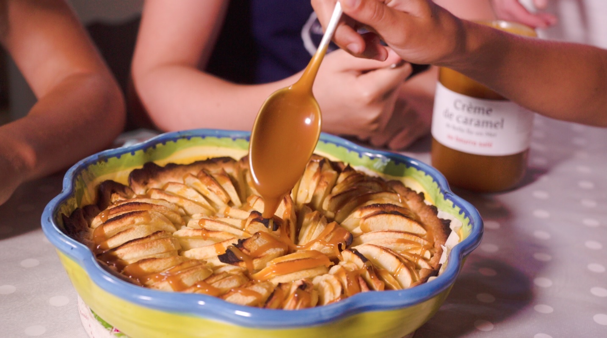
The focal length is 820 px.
Could you figure out which of the caramel jar located at (479, 131) and the apple tart is farther away?
caramel jar
For this image, determine the depth of the blue rim of dish. (Unit: m) Digits only.
0.454
Please identify which of the point at (371, 99) and the point at (299, 232) is nearest the camera.
point at (299, 232)
